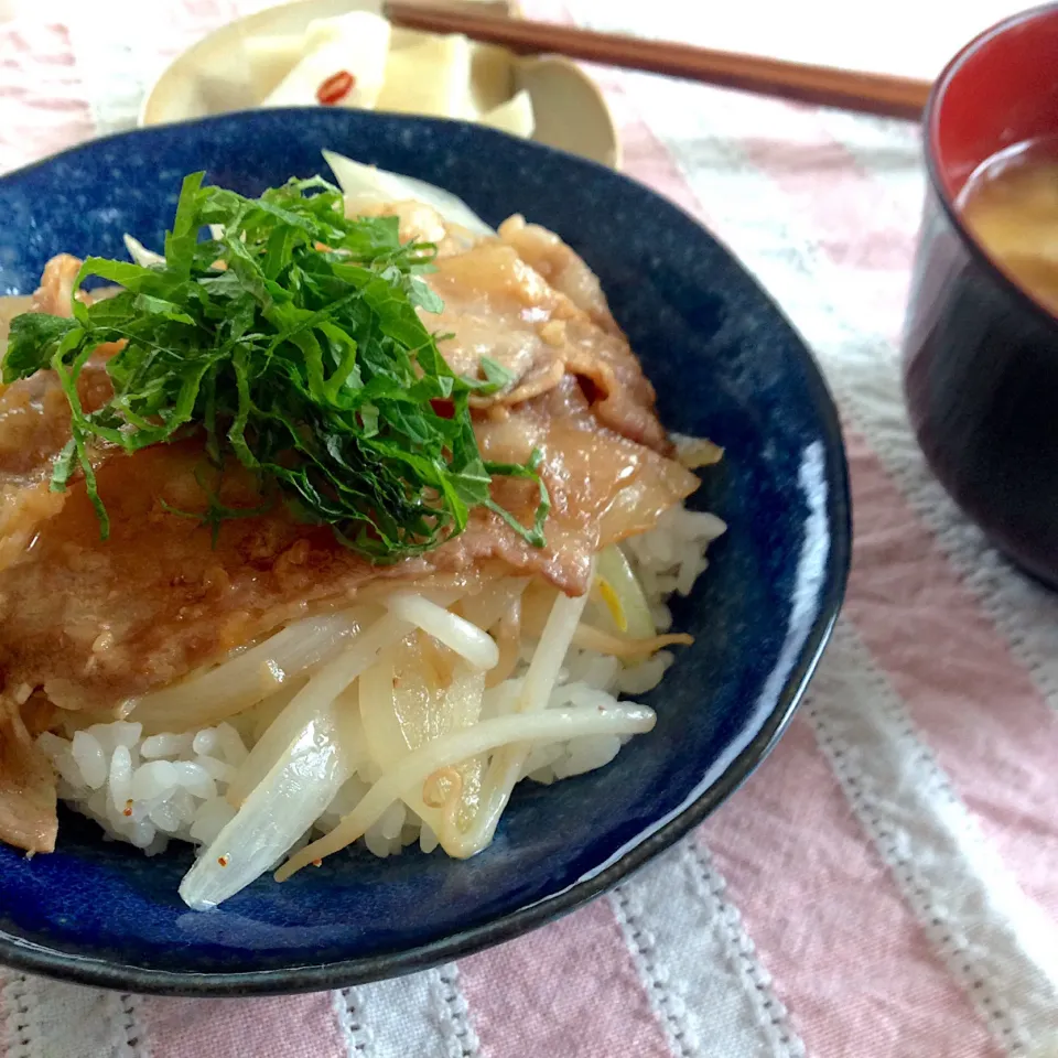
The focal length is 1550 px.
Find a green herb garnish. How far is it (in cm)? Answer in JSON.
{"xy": [285, 367], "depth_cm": 23.1}
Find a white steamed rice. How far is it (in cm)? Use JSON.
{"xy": [209, 755], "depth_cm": 24.3}
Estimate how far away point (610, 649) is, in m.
0.260
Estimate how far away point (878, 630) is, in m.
0.280
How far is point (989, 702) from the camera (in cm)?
27.1
